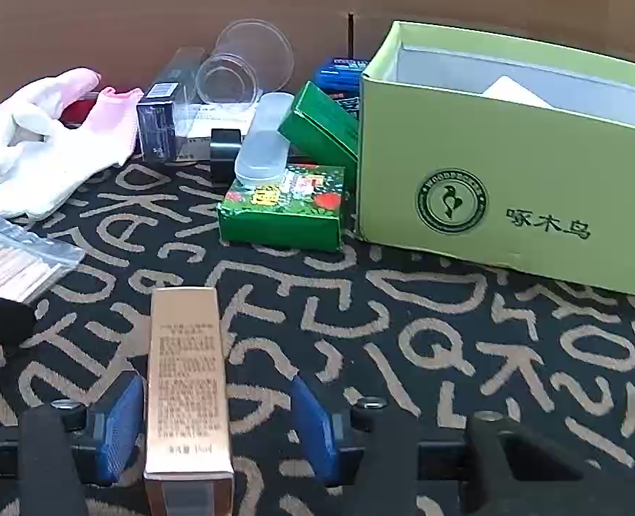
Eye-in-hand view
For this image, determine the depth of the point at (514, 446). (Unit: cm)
9 centimeters

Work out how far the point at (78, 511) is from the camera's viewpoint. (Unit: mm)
58 millimeters

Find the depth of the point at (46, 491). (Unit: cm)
6 centimeters

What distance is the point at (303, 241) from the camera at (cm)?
27 centimeters

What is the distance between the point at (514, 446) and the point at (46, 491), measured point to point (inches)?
3 inches

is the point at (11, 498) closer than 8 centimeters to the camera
no

